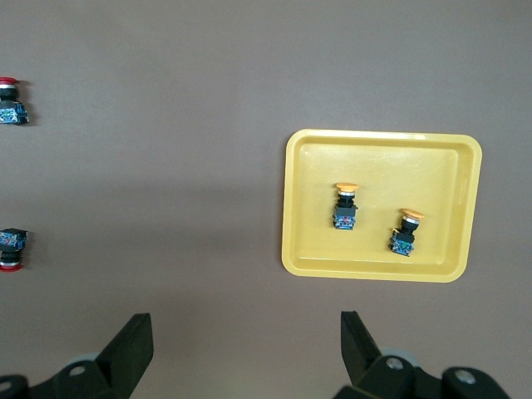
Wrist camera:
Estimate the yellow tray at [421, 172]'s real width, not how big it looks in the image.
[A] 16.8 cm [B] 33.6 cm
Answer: [B]
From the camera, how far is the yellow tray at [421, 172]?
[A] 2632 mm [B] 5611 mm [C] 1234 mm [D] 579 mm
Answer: [D]
